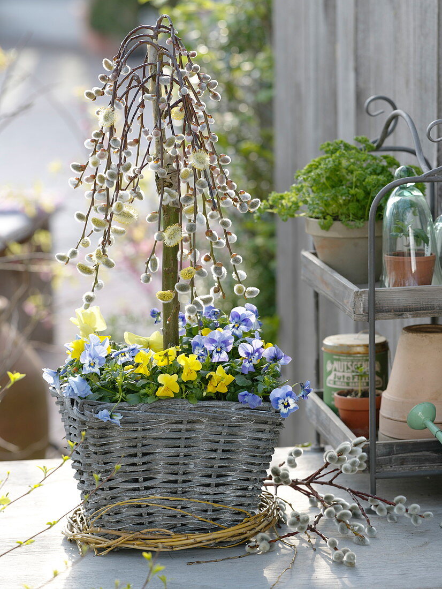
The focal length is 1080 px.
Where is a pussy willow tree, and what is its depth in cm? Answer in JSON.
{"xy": [174, 175], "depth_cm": 138.6}
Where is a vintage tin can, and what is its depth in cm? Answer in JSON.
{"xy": [348, 362], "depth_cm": 161.4}
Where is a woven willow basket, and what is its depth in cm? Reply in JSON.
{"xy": [172, 459], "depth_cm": 133.5}
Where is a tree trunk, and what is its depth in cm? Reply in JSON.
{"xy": [166, 222], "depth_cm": 140.5}
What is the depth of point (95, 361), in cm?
132.7
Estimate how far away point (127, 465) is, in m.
1.340
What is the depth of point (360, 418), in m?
1.584
